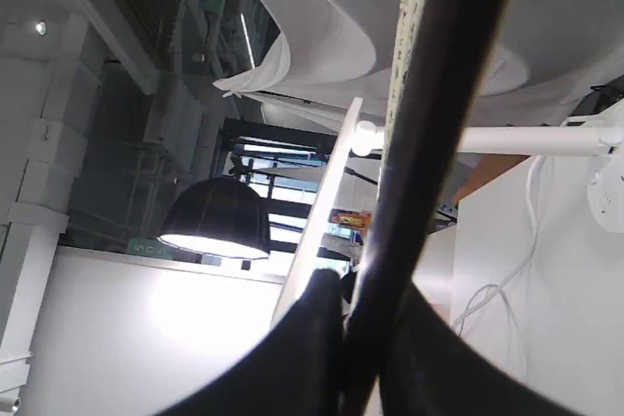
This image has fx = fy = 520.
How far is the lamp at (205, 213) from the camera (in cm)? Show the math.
True size: about 66.7 cm
Edge pixels: (171, 208), (268, 224)
Apparent size = sqrt((268 - 171)^2 + (224 - 208)^2) = 98 px
Depth = focal length * true size / apparent size = 520 * 66.7 / 98 = 353.9 cm
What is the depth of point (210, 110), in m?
6.295
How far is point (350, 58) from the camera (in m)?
2.241
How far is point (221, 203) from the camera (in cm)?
356.1
